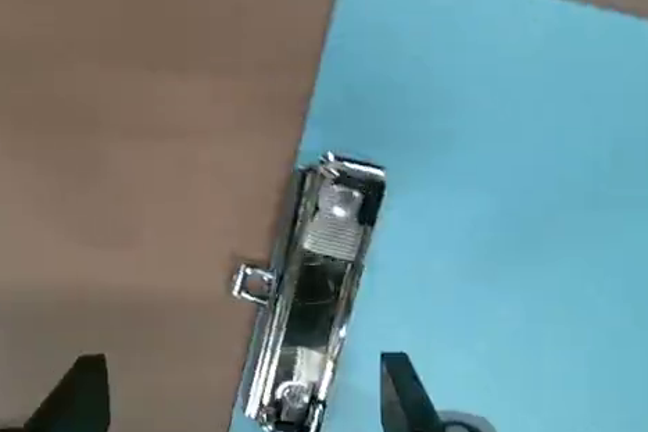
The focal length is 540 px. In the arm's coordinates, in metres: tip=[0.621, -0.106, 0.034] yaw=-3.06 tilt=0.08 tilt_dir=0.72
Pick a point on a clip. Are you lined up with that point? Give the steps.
Clip: at (318, 299)
Going straight down, the gripper lands at: (257, 326)
Gap right in the image ≈ 0.020 m
Gap up in the image ≈ 0.011 m
Image right, in the arm's axes = (cos(yaw), sin(yaw)) = (cos(-3.06), sin(-3.06)) = (-0.997, -0.082)
Image up, in the arm's axes = (-sin(yaw), cos(yaw)) = (0.082, -0.997)
Move = gap right × image right + gap up × image up = 0.020 × (-0.997, -0.082) + 0.011 × (0.082, -0.997) = (-0.019, -0.013) m
Target = tip + move = (0.621, -0.106) + (-0.019, -0.013) = (0.602, -0.119) m
Length of the move = √((-0.019)² + (-0.013)²) = 0.023 m
Lined up (within 0.02 m)? 0.023 ≥ 0.02, so no
